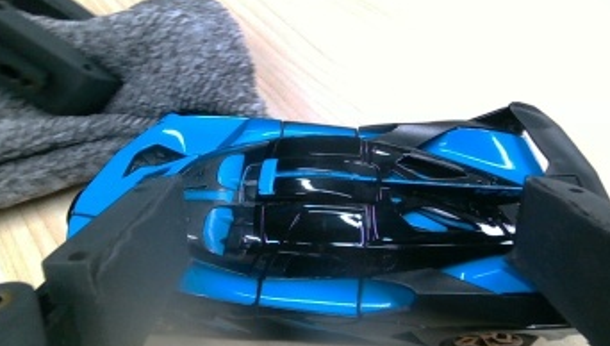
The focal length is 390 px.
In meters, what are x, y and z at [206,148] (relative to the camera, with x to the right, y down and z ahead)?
(-0.031, -0.008, 0.122)

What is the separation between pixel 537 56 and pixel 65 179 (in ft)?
0.71

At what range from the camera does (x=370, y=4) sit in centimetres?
22.6

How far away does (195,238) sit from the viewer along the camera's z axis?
10.1cm

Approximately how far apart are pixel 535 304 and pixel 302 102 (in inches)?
4.68

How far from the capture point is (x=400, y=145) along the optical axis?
11.5cm

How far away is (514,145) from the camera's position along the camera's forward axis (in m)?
0.11

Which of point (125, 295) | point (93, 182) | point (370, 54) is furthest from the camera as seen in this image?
point (370, 54)

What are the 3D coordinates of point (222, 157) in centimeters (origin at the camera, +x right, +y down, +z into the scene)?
(-2.5, -0.5, 11.9)

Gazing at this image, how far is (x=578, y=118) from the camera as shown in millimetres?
164

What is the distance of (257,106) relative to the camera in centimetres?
14.0

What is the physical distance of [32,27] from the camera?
120mm

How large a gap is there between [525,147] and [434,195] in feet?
0.12

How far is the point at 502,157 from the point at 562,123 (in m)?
0.07

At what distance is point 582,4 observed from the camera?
226mm

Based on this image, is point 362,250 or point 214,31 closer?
point 362,250

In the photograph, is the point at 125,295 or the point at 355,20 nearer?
the point at 125,295

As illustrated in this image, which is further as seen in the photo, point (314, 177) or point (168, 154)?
point (168, 154)

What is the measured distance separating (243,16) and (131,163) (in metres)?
0.13

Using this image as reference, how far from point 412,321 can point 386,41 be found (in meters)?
0.15

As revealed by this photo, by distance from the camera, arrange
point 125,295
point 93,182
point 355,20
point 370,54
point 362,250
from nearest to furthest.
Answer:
point 125,295 → point 362,250 → point 93,182 → point 370,54 → point 355,20

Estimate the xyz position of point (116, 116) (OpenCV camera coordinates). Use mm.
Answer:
(-63, -19, 132)

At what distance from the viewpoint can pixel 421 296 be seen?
0.09 meters
